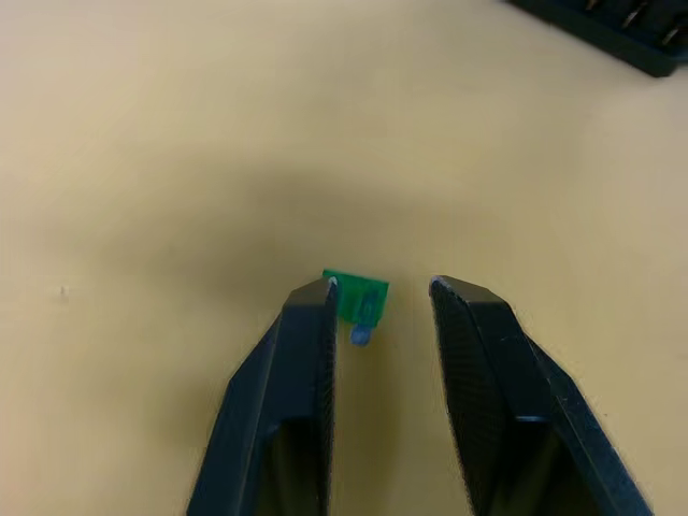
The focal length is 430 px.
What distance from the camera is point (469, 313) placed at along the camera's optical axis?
2.87 inches

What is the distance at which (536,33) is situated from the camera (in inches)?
6.91

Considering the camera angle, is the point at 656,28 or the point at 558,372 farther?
the point at 656,28

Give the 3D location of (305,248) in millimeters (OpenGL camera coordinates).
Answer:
(-11, 2, -124)

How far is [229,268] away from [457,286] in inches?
2.57

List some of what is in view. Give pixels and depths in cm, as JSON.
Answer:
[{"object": "green fuse", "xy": [355, 298], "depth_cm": 11.0}]

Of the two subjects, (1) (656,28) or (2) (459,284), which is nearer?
(2) (459,284)

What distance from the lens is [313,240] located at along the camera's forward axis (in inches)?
4.95

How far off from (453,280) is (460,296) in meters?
0.016

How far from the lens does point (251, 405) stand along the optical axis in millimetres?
61

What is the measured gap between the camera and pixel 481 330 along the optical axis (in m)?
0.069

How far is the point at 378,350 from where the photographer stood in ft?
0.345

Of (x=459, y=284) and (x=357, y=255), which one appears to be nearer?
(x=459, y=284)

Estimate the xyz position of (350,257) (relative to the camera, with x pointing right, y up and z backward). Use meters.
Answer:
(0.002, -0.001, -0.122)

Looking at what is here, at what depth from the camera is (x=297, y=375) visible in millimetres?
62

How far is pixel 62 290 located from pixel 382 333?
91 mm

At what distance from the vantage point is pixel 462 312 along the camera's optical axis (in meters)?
0.076

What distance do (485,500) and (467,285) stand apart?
4.0cm
